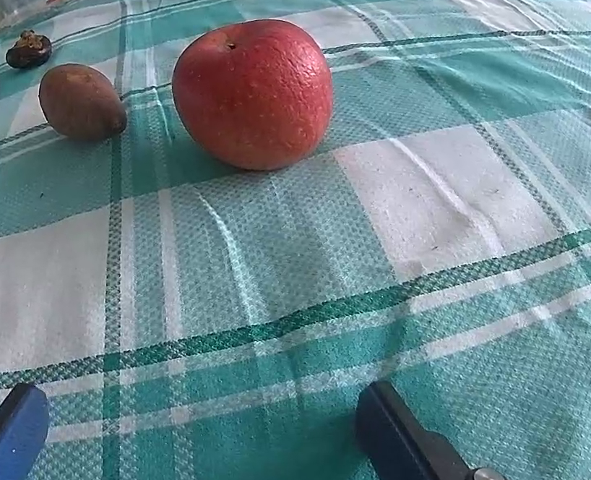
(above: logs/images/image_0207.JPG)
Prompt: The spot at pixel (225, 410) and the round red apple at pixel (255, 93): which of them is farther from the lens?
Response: round red apple at pixel (255, 93)

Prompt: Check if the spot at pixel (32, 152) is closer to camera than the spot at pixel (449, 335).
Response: No

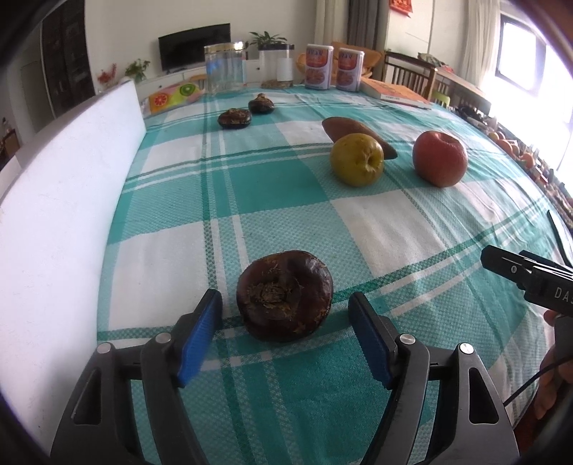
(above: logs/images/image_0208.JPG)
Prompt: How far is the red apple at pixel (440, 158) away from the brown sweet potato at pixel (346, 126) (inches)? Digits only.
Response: 4.1

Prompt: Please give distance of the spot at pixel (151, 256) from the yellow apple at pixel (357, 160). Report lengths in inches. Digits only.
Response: 6.8

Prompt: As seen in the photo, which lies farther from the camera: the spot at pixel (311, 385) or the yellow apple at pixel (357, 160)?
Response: yellow apple at pixel (357, 160)

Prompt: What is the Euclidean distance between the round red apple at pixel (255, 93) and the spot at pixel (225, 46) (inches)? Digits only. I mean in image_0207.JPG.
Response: 1.3

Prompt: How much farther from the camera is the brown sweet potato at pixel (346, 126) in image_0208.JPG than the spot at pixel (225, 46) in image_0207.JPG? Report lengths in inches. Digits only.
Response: 1.4

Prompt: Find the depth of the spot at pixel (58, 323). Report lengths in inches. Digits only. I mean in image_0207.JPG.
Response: 5.6

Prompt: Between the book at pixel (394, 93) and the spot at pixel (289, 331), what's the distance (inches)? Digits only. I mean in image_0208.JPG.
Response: 23.8

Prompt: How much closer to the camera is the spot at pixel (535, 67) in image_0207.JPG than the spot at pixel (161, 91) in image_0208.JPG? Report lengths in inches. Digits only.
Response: 3.8

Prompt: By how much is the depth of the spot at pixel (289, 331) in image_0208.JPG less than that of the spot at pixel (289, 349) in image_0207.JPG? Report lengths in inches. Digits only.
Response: 1.5

